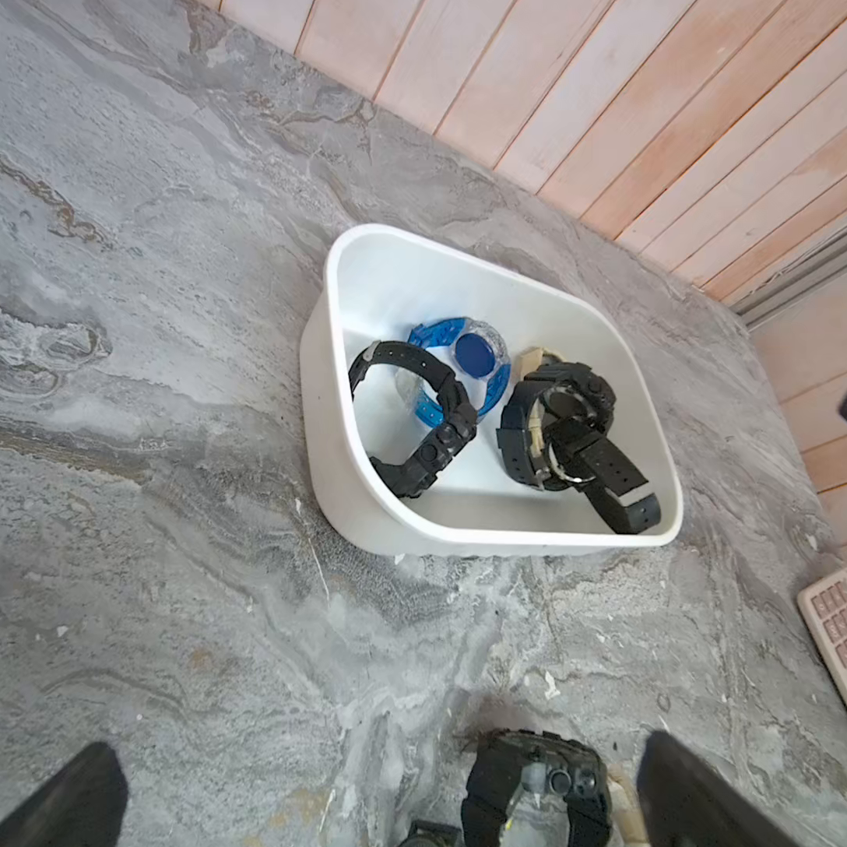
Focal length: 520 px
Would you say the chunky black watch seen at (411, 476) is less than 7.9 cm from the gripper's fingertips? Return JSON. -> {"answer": false}
